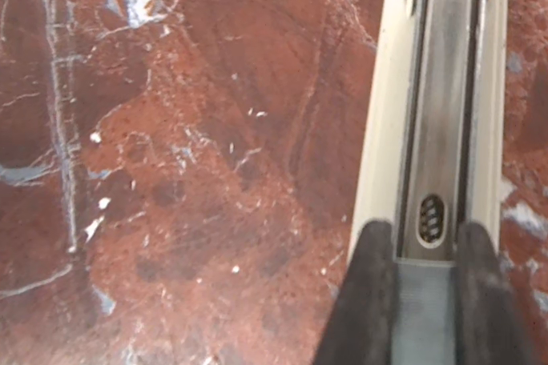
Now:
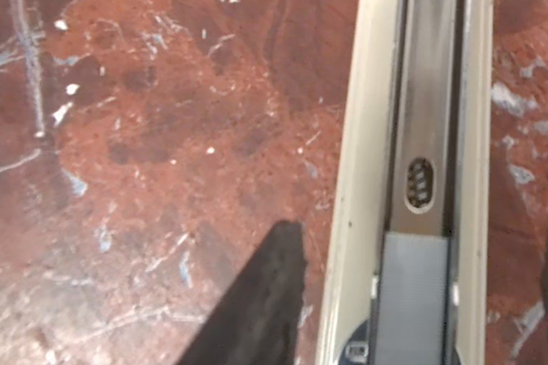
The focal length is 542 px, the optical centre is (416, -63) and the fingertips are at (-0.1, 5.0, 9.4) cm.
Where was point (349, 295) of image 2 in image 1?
out of view
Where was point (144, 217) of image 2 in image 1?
[170, 338]
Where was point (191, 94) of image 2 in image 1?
[217, 210]
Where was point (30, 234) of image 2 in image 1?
[59, 353]
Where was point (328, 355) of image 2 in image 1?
out of view
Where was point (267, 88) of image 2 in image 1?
[291, 205]
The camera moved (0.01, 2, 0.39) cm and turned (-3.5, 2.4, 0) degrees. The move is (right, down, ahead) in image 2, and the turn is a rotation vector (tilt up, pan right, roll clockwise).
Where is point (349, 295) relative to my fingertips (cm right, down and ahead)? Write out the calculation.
In image 1: out of view, so can't triangulate
Estimated depth ≈ 10.3 cm
Right of the camera ≈ -1.3 cm
Down from the camera ≈ 6.4 cm
Offset = (right, down, depth) - fingertips = (-1.3, 6.4, 10.3) - (-0.1, 5.0, 9.4) = (-1.2, 1.4, 0.9) cm
Is that point where the fingertips would close? maybe
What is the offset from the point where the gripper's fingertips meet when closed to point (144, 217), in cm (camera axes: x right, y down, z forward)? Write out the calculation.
In image 1: (170, 338)
Lens distortion: small
With the camera's turn undone = (170, 338) rotated by (3.5, -2.4, 0) degrees = (153, 296)
Parallax in y = 296 - 217 = 79 px
Pixels from centre = 296 - (-63) = 359 px
Depth = (focal length * move down - pixels from centre * move ahead) / parallax = (542 * 2 - 359 * 0.39) / 79 = (1084 - 140.01) / 79 = 943.99 / 79 = 11.9 cm
Right of the camera ≈ -6.0 cm
Down from the camera ≈ 5.7 cm
Offset = (right, down, depth) - fingertips = (-6.0, 5.7, 11.9) - (-0.1, 5.0, 9.4) = (-5.9, 0.7, 2.5) cm
Is that point where the fingertips would close? no
